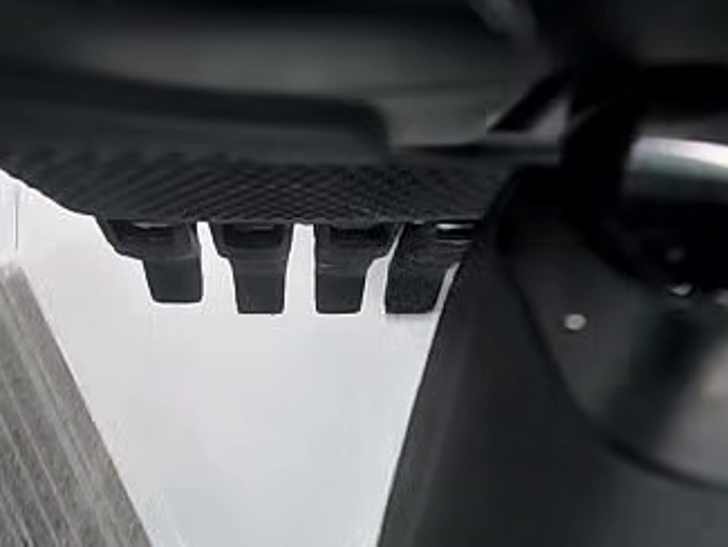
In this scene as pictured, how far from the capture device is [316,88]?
0.168ft

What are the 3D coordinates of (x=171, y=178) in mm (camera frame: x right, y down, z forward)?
(-20, -10, 69)

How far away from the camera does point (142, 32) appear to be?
4.7 cm

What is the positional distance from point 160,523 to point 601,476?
1.796 feet

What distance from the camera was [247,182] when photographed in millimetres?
69

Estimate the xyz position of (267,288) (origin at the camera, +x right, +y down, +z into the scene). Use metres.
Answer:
(-0.022, 0.003, 0.147)

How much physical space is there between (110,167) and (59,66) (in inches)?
0.75

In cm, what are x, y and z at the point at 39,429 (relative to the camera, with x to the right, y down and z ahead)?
(-30.1, 14.2, 57.4)

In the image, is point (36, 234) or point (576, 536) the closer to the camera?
point (576, 536)

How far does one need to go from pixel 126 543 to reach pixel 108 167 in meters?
0.587

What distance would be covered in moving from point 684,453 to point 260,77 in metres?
0.038

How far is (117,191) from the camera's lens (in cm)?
7.3

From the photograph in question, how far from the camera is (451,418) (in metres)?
0.053

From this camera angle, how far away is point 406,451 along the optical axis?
0.198ft

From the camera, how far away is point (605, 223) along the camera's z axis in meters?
0.049

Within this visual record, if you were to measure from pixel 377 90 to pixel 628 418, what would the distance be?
29mm

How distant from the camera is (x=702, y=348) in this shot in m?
0.041

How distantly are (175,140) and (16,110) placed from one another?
0.012 metres

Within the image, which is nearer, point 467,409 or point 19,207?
point 467,409

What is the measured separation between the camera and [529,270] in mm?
49
